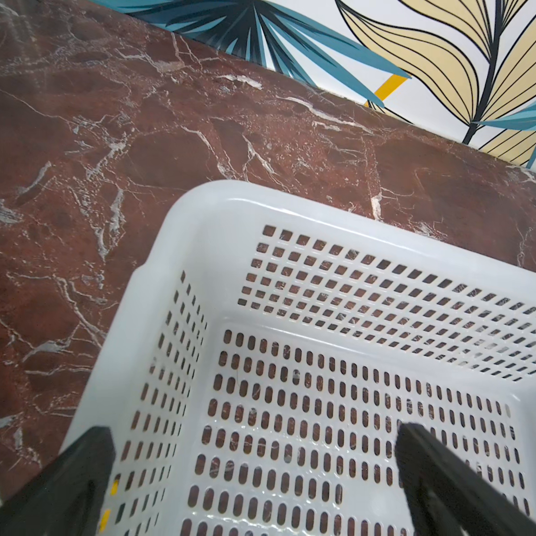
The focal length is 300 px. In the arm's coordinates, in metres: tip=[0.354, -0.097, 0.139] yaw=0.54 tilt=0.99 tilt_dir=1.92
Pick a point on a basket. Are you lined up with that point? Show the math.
Basket: pixel (306, 326)
Spot straight below the gripper: (204, 438)
Error right in the picture ~ 0.071 m
Error up in the picture ~ 0.070 m
Picture right, in the arm's axes = (cos(yaw), sin(yaw)) = (cos(0.54), sin(0.54)) = (0.858, 0.514)
Picture up, in the arm's axes = (-sin(yaw), cos(yaw)) = (-0.514, 0.858)
Move = error right * picture right + error up * picture up = 0.071 * (0.858, 0.514) + 0.070 * (-0.514, 0.858) = (0.025, 0.097) m
Goal = tip + move = (0.354, -0.097) + (0.025, 0.097) = (0.379, 0.000) m
Length of the move = sqrt(0.025**2 + 0.097**2) = 0.100 m
Lined up (within 0.02 m)? 0.100 >= 0.02, so no
